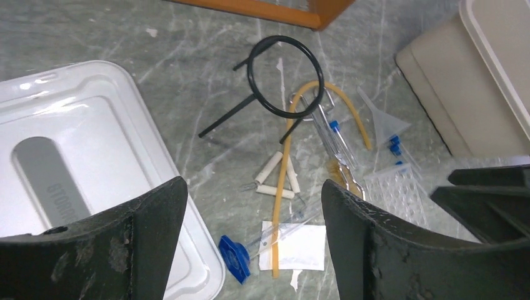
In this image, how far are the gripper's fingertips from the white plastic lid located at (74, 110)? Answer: about 9.1 inches
